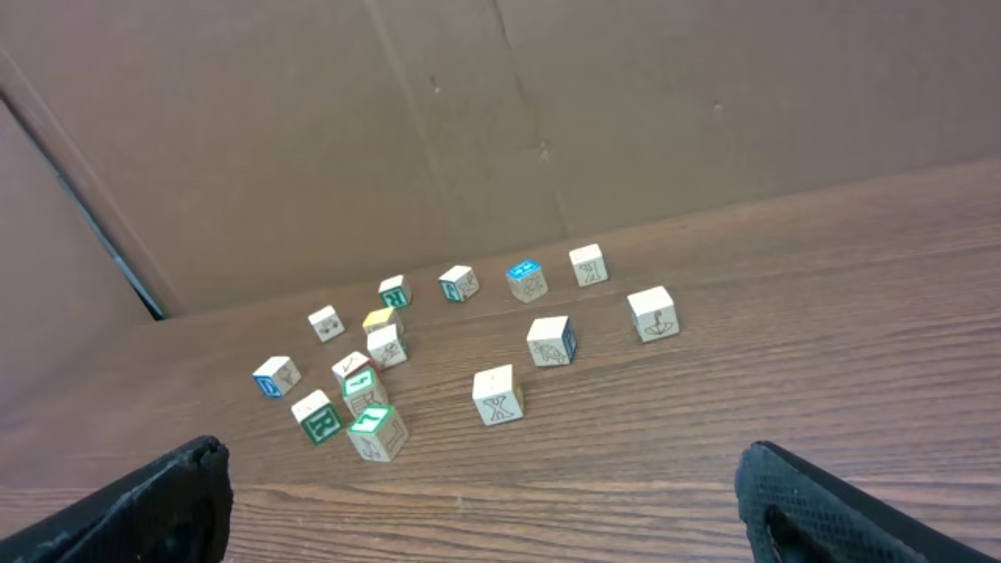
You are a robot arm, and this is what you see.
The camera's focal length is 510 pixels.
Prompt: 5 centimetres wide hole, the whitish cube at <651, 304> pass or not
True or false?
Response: True.

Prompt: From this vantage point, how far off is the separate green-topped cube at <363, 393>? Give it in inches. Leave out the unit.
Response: 17.0

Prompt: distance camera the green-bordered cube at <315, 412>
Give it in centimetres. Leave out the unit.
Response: 42.5

